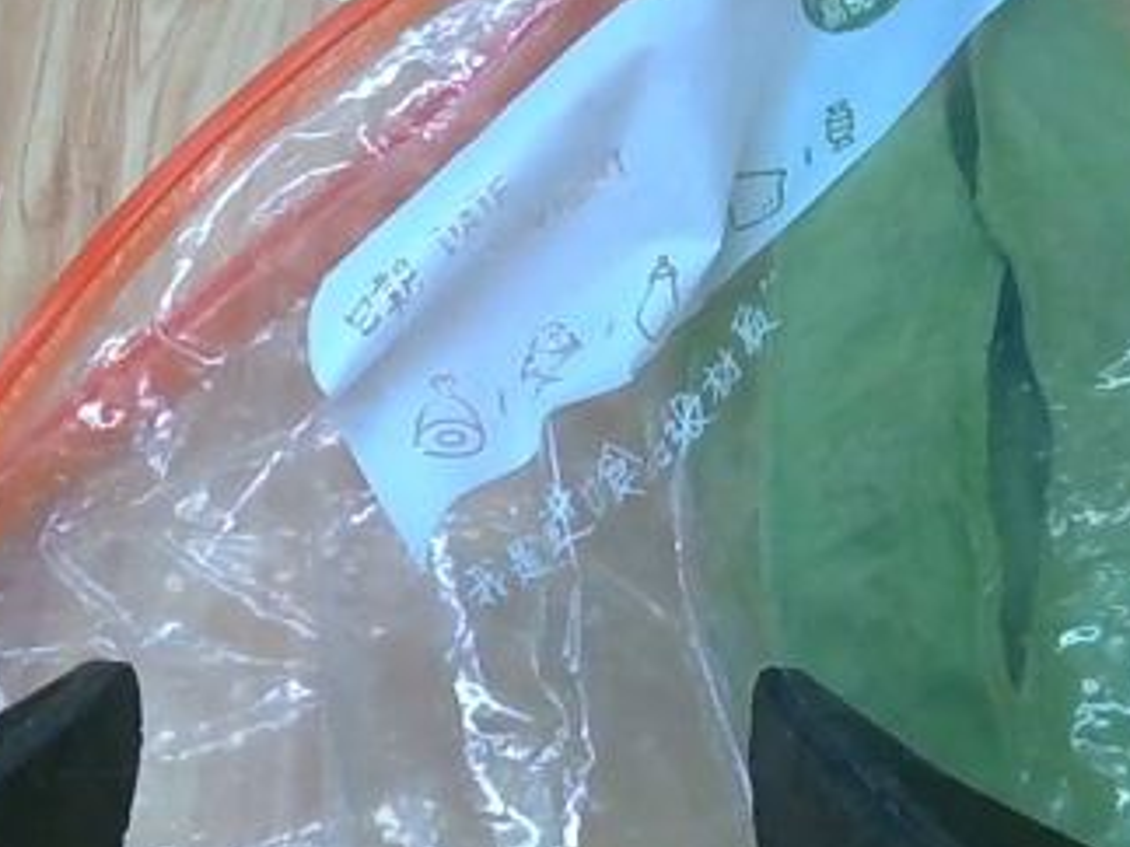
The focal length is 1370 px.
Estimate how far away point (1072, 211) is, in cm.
17.3
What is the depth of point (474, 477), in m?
0.189
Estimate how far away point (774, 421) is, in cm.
18.6
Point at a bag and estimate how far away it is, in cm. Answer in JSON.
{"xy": [774, 253], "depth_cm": 19.7}
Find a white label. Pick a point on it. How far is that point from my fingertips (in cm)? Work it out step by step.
Where the fingertips would meet: at (438, 706), depth ≈ 14.9 cm
White label: at (673, 141), depth ≈ 19.3 cm
Forward = object depth - fingertip depth = 19.3 - 14.9 = 4.4 cm
Right of the fingertips ≈ 3.1 cm
Down from the fingertips ≈ -7.4 cm
Distance = √(forward² + right² + down²) = √(4.4² + 3.1² + (-7.4)²) = 9.2 cm
